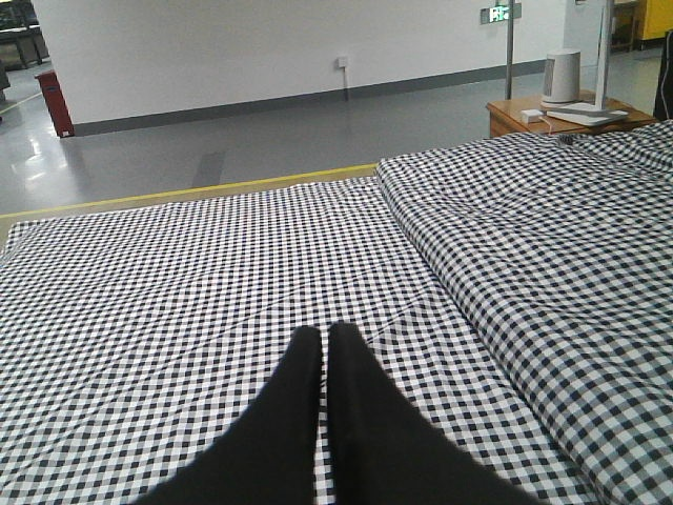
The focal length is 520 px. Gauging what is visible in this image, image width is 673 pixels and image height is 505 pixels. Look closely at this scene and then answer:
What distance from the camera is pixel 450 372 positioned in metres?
0.746

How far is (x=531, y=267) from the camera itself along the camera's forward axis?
32.85 inches

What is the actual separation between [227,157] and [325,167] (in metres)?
0.835

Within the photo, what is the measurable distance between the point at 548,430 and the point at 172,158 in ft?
11.664

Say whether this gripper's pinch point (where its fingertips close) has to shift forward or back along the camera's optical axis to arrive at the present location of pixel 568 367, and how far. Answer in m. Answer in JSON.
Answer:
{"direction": "forward", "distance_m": 0.501}

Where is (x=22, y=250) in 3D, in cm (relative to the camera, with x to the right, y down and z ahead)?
(-77.1, 5.2, 134.6)

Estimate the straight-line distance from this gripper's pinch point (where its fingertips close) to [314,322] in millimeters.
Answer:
788

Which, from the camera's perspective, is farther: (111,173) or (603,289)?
(111,173)

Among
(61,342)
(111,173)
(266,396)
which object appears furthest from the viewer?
(111,173)

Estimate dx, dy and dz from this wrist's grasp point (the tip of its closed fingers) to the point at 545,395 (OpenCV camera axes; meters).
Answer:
(0.264, 0.166, 0.505)

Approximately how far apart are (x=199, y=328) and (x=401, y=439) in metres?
0.891

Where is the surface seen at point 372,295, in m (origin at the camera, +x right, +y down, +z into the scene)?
(0.090, 0.119, 0.951)

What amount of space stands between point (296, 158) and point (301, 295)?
8.347 feet

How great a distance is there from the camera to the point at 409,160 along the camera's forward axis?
4.570ft

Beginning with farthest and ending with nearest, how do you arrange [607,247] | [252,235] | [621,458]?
[252,235] → [607,247] → [621,458]

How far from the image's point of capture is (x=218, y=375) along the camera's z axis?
0.802 m

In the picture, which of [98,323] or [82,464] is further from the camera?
[98,323]

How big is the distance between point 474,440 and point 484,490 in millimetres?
643

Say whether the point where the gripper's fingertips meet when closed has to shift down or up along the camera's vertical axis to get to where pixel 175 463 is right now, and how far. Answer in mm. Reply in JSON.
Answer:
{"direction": "down", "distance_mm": 263}

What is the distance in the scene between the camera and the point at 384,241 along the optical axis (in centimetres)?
113.8

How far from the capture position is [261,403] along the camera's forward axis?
3.24 inches

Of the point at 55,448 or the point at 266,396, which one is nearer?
the point at 266,396

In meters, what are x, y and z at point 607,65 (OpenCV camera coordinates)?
(0.910, -0.528, 1.680)

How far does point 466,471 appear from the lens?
0.065 meters

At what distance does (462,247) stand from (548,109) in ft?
3.770

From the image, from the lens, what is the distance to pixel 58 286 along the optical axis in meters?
1.137

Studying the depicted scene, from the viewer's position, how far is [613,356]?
2.038 ft
